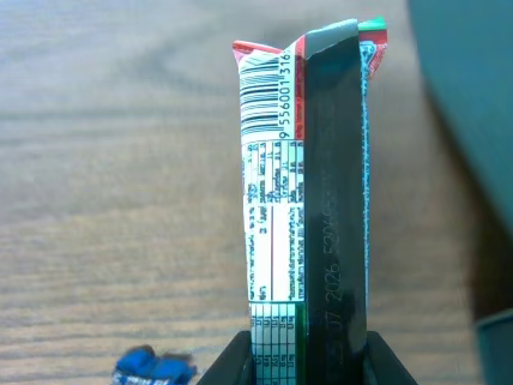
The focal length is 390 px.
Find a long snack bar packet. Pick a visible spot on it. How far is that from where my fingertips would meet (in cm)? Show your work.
Where the fingertips would meet: at (301, 354), depth ≈ 9.5 cm
Long snack bar packet: at (303, 79), depth ≈ 8.5 cm
Ahead = object depth - fingertip depth = 8.5 - 9.5 = -1.0 cm
Right of the fingertips ≈ 0.1 cm
Down from the fingertips ≈ -6.3 cm
Total distance = sqrt(ahead^2 + right^2 + down^2) = sqrt((-1.0)^2 + 0.1^2 + (-6.3)^2) = 6.4 cm
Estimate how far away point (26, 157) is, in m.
0.26
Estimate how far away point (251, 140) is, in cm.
8.4
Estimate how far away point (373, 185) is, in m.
0.23
